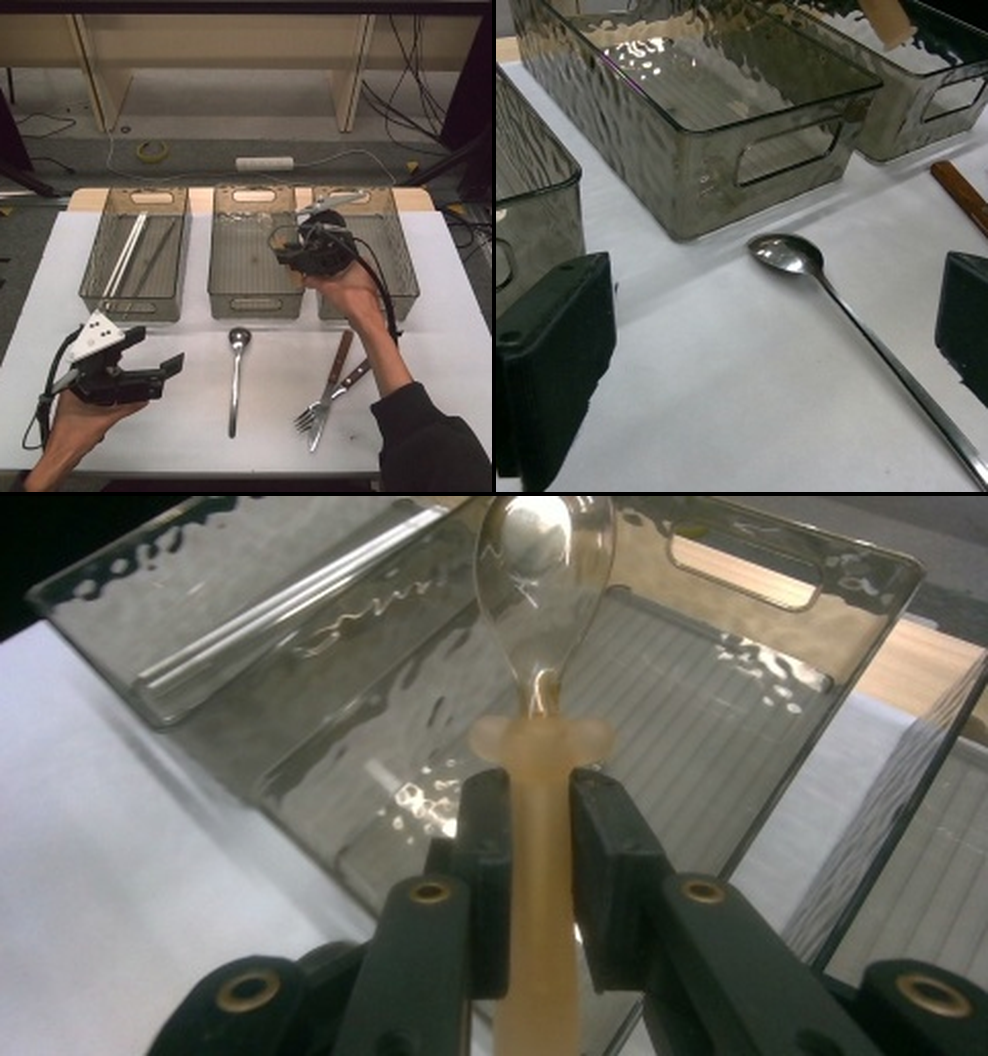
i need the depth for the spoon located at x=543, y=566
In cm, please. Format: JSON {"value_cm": 9.2}
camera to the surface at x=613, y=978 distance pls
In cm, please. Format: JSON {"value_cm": 7.5}
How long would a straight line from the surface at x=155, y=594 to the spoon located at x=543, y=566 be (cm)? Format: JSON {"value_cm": 32.4}
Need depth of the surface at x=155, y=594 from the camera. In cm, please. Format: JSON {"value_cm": 31.5}
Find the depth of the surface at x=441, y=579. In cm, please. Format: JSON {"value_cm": 28.4}
